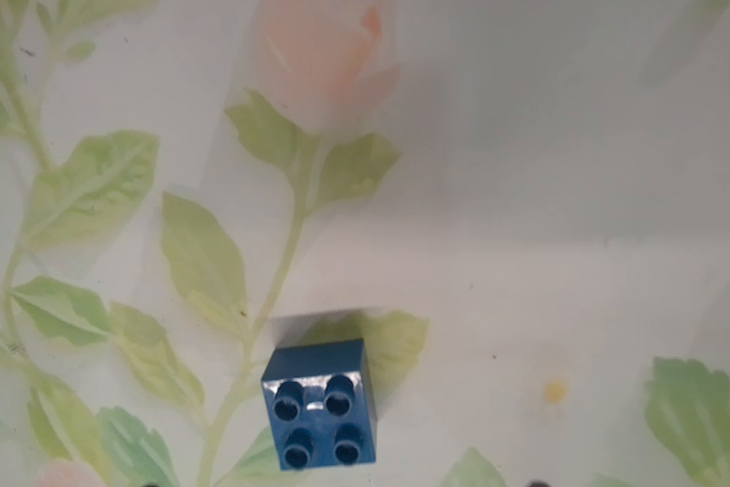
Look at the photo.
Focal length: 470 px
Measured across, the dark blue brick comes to 3 centimetres.
